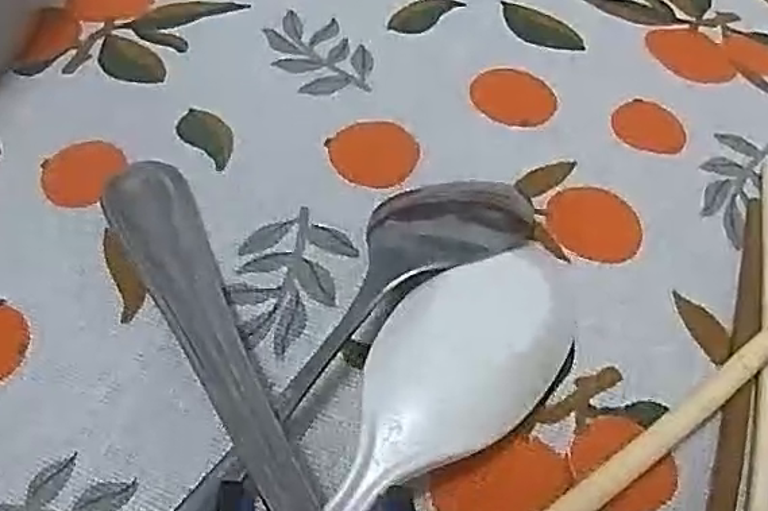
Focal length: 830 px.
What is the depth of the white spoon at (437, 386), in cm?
14.4
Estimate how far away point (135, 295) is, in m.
0.167
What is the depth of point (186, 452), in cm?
14.7
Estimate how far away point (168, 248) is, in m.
0.173
